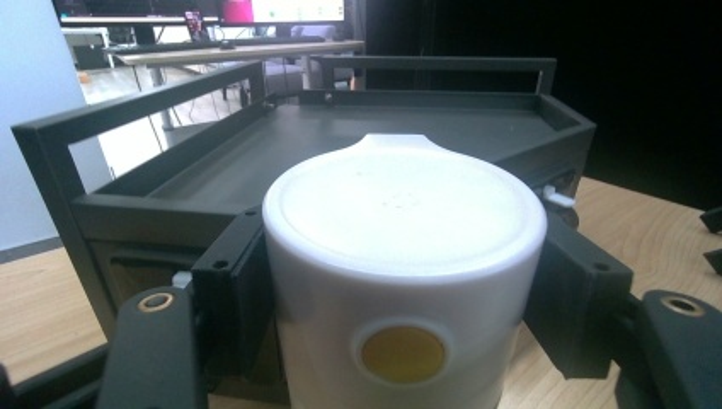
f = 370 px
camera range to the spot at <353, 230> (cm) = 6.1
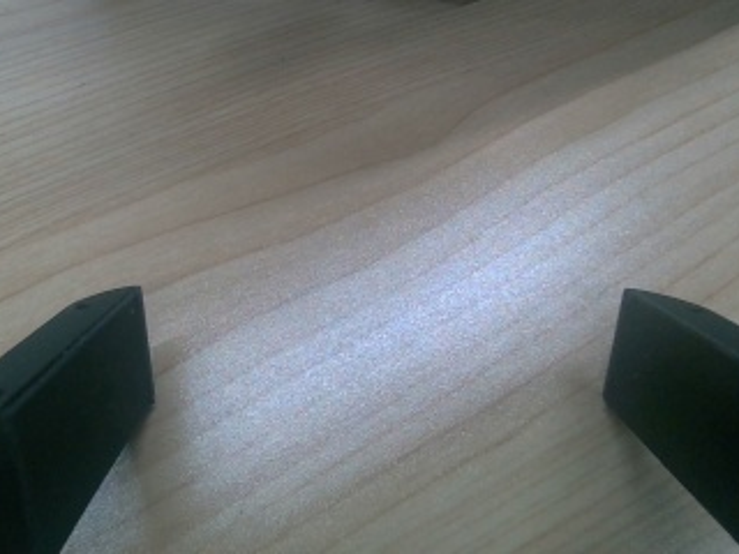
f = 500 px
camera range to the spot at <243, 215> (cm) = 16.2
